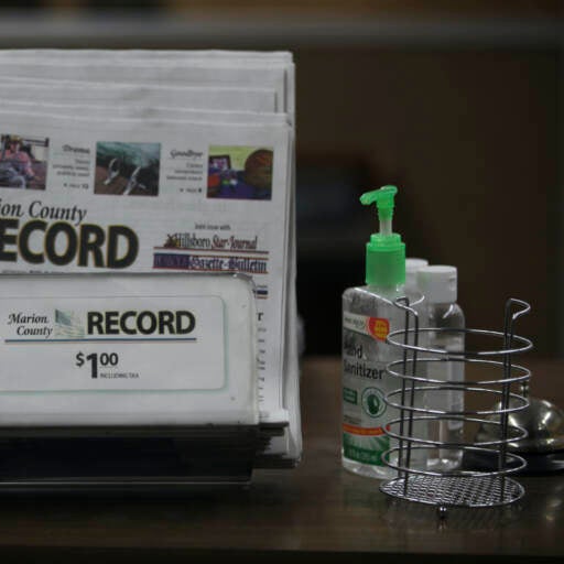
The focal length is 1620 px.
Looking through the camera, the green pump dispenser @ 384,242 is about one thousand sixteen millimetres away.
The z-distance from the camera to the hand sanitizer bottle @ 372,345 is one thousand twenty-three millimetres.
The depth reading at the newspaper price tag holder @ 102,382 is nine hundred fifty-four millimetres.
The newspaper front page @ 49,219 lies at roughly one thousand fifty-seven millimetres from the camera.
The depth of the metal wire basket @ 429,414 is one thousand twenty-six millimetres.
